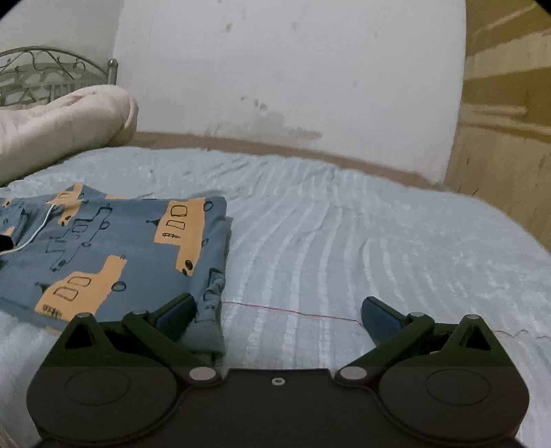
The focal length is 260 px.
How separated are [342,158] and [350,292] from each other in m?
1.13

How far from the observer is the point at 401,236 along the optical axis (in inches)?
10.66

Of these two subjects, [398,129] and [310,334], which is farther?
[398,129]

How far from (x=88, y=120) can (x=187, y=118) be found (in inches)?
35.62

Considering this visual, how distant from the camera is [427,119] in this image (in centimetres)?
108.6

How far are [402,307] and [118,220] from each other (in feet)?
0.79

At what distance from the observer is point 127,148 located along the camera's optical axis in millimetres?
592

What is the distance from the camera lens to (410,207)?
1.243 ft

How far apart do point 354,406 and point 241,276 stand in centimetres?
13.5

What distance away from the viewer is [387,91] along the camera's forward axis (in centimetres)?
108.5

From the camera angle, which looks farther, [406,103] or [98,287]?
[406,103]

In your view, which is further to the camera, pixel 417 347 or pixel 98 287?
pixel 98 287

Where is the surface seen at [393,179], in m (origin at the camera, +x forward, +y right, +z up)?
(0.943, 0.458, 0.233)

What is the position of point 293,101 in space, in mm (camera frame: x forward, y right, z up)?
(1220, 75, 714)

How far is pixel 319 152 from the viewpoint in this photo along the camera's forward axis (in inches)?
48.24

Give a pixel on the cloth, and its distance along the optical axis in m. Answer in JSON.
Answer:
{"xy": [210, 310], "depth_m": 0.127}

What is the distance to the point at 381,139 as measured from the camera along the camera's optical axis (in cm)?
119.9

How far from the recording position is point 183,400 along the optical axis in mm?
44
